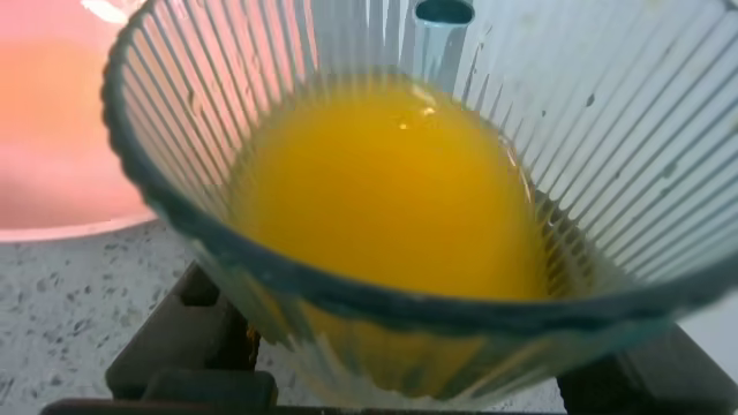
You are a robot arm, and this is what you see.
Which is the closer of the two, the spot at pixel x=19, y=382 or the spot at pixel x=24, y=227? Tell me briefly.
The spot at pixel x=24, y=227.
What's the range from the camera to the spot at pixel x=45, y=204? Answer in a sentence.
Its depth is about 13.4 cm.
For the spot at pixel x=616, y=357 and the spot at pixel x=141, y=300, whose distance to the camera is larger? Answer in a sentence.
The spot at pixel x=141, y=300 is more distant.
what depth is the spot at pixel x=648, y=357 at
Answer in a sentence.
It's about 6.7 cm away.
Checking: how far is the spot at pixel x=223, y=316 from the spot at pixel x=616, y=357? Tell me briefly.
~7.5 cm
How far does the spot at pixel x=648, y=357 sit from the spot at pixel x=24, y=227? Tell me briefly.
Around 13.2 cm.
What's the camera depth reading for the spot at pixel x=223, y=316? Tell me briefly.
Roughly 7.6 cm.
